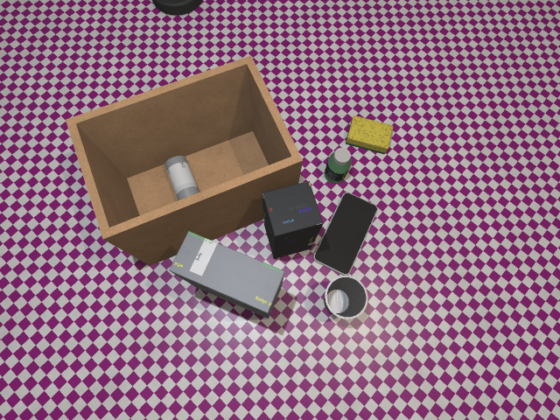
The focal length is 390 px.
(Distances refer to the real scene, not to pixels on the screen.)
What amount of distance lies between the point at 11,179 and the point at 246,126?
19.05 inches

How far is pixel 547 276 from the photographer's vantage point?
75.4 centimetres

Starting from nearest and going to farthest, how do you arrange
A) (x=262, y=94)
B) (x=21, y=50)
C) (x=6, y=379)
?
(x=262, y=94), (x=6, y=379), (x=21, y=50)

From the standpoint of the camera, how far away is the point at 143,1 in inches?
36.63

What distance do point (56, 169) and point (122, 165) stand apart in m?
0.166

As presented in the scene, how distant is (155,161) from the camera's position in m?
0.778

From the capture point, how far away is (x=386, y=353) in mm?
705

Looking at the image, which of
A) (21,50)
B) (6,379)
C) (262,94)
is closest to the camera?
(262,94)

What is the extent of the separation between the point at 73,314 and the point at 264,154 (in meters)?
0.468

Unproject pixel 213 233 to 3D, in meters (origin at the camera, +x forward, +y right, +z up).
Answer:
(0.722, -0.122, -0.043)

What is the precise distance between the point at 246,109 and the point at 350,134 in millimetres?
220

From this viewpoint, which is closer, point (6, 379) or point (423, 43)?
point (6, 379)

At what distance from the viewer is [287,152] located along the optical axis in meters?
0.595

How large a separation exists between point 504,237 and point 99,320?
78.9cm

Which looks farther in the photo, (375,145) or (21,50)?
(21,50)

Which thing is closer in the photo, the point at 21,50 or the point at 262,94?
the point at 262,94

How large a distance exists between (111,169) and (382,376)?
60.4 cm

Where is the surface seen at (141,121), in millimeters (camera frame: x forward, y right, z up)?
(644, -228, 146)

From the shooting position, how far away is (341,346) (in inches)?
27.85

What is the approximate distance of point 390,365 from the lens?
2.295 ft

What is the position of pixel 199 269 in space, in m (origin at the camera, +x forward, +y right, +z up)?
(0.536, -0.111, -0.082)

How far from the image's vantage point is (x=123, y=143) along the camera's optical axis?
0.681 metres

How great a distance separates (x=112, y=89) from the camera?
85.6 centimetres
